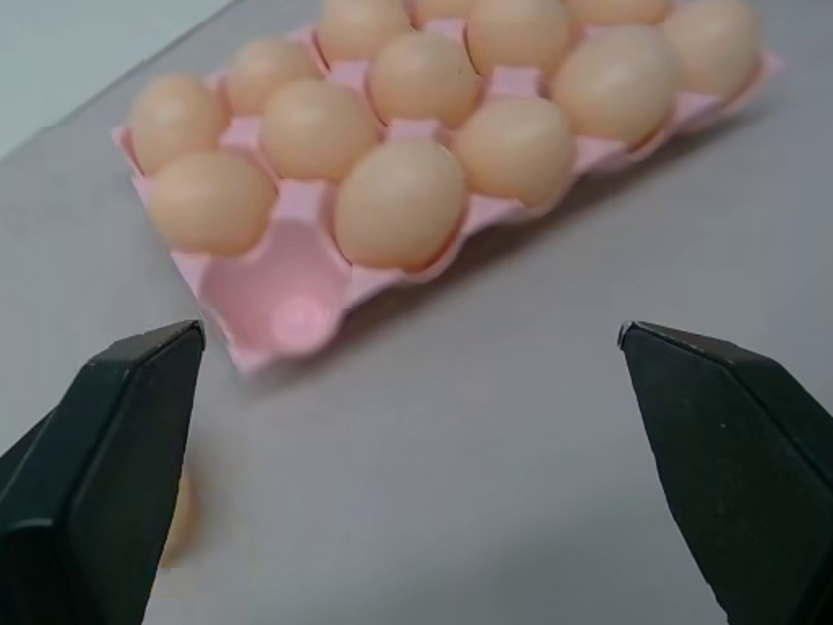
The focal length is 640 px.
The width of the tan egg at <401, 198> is 1.6 inches.
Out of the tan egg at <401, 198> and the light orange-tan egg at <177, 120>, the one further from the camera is the light orange-tan egg.
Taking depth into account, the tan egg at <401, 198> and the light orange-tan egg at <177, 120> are 3.9 inches apart.
